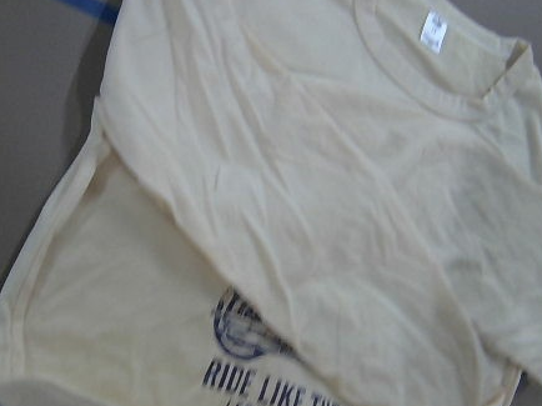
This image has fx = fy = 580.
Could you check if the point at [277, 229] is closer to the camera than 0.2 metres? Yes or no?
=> No
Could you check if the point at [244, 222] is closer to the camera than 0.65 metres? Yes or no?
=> Yes
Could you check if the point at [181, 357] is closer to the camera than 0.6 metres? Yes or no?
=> Yes
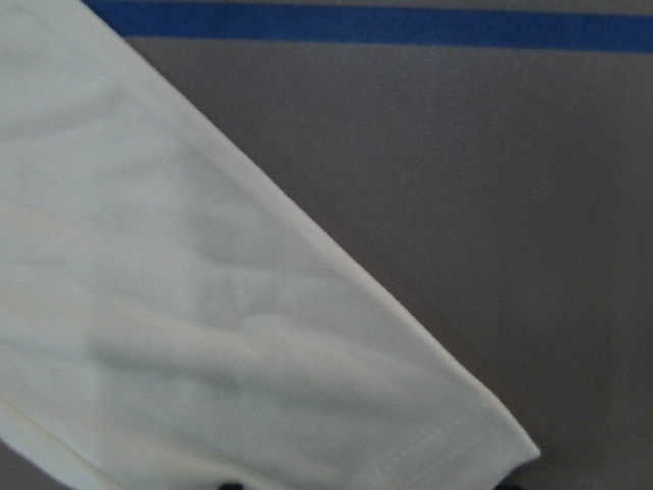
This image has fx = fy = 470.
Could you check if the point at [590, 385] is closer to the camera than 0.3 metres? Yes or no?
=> Yes
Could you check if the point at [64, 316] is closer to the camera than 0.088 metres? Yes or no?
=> No
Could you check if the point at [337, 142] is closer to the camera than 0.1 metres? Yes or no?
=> No
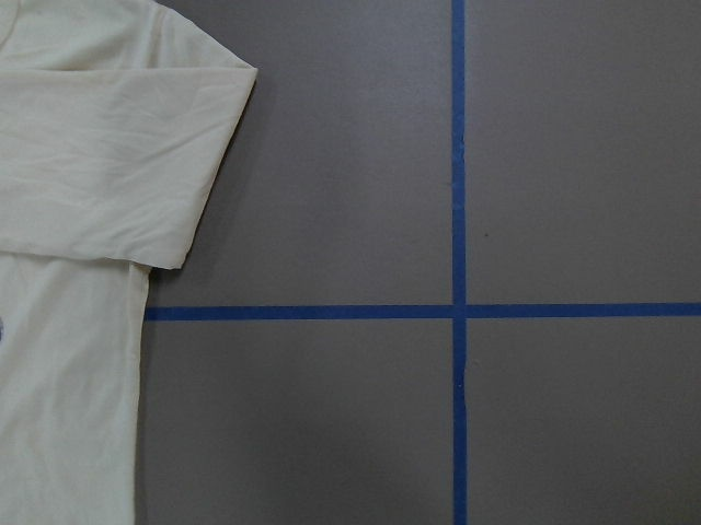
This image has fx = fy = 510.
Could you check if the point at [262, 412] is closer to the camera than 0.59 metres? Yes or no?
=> Yes
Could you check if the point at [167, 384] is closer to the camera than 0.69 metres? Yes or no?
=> Yes
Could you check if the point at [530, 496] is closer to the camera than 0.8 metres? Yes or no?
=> Yes
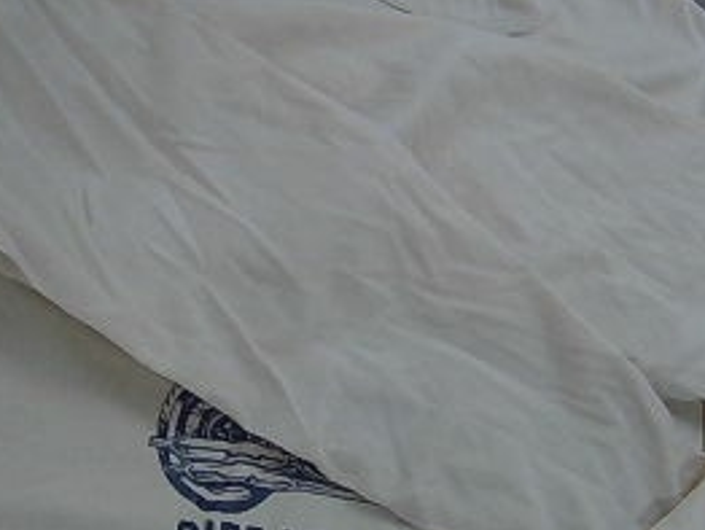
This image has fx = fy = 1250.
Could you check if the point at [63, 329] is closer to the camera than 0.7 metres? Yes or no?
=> Yes
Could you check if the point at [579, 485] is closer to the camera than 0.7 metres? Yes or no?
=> Yes
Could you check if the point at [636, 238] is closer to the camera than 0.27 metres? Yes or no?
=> No
